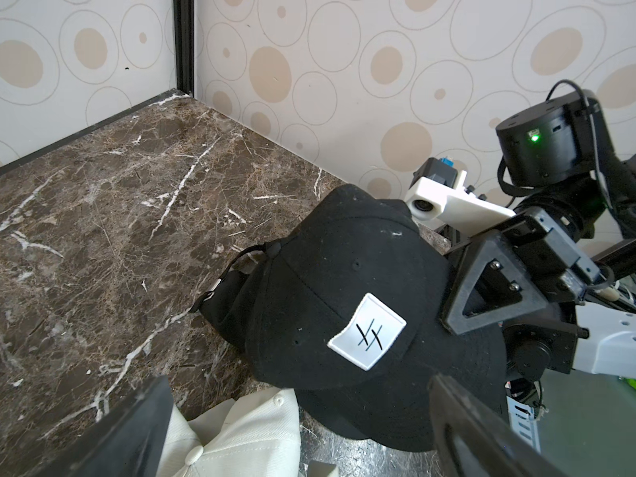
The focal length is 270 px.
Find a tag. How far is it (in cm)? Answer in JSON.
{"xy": [363, 342], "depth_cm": 20.4}
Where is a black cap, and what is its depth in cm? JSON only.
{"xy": [355, 255], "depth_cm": 20.0}
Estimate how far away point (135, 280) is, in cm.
34.6
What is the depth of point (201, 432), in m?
0.27
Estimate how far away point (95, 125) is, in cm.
50.2
